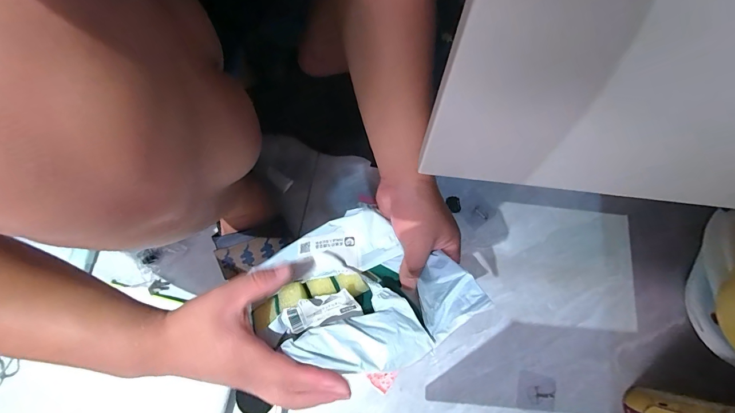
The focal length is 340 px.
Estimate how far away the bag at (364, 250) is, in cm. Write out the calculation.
Edge pixels: (282, 310), (488, 308)
Actual size ≈ 21.6 cm
Apparent size = √((488 - 282)² + (310 - 308)²) = 206 px
Distance from the camera = focal length × actual size / apparent size = 340 × 21.6 / 206 = 35.7 cm
